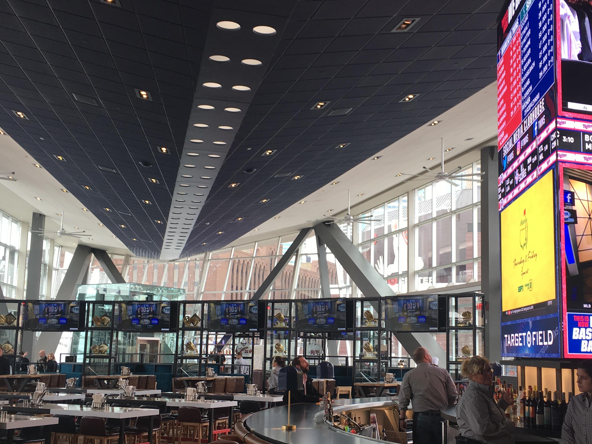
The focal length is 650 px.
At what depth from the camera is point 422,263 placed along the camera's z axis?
20.7 meters

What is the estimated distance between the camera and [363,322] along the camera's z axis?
51.2 feet

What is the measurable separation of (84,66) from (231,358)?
1040cm

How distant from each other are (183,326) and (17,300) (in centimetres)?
458

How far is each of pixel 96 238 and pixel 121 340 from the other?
33.7 ft

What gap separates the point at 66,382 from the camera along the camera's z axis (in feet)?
50.2

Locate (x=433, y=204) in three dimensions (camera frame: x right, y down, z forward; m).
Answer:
(4.27, -0.53, 20.04)

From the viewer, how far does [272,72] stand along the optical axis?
7831mm

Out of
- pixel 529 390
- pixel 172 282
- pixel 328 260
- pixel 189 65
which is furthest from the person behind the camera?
pixel 172 282

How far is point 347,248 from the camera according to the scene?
79.2ft

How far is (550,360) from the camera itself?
4.03 metres

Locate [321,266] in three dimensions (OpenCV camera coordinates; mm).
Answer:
(1038, 1831, 26450)

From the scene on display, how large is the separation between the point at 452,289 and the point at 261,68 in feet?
43.2

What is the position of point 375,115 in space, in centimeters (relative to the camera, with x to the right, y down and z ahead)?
(120, -160, 982)

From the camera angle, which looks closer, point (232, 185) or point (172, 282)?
point (232, 185)

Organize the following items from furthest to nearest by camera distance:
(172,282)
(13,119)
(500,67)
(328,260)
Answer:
(172,282) → (328,260) → (13,119) → (500,67)

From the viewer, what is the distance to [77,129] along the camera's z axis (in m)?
10.5

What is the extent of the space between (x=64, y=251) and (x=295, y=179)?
20885 mm

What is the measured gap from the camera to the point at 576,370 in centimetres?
376

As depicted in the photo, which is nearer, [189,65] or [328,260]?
[189,65]

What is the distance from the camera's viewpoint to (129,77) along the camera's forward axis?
793 cm

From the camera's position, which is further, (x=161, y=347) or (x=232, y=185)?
(x=161, y=347)

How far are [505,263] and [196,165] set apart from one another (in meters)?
7.04
